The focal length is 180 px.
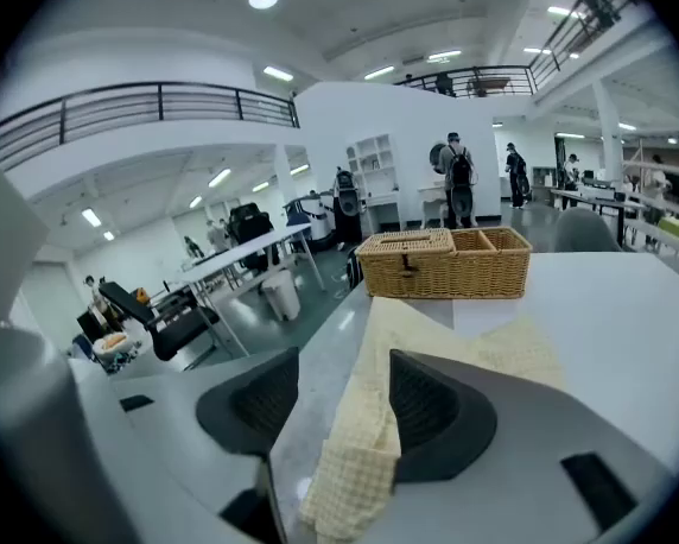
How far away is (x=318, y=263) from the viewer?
2862 millimetres

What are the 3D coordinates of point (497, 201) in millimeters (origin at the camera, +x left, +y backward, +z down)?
(-2950, -2512, -1296)

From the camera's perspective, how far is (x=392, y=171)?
10.297 ft

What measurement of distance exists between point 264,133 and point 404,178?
297.2 cm

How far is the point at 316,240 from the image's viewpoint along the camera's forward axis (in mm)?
3287

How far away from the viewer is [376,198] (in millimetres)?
3235

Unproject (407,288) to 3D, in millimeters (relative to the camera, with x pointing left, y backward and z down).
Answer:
(-128, -323, 31)

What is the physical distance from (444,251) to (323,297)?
1.70 m

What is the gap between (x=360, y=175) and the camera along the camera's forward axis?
3419mm

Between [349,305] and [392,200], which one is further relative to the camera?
[392,200]

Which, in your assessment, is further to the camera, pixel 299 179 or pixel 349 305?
pixel 299 179

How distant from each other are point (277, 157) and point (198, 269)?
3171 millimetres

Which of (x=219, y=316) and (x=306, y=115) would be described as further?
(x=306, y=115)

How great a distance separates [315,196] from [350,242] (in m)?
1.11

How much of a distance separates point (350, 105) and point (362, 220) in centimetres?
248.2

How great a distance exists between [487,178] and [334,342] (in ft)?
12.78

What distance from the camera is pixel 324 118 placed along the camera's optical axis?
3207 millimetres

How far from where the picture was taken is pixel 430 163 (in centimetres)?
279.3

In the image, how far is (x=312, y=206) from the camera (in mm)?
3180

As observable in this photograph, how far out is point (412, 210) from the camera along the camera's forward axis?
3.36 m

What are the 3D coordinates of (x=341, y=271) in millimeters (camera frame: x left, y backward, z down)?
(-23, -2356, -8)

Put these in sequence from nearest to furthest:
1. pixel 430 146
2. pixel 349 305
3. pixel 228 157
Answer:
pixel 349 305
pixel 430 146
pixel 228 157

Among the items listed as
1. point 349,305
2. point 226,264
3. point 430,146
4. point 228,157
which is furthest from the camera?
point 228,157
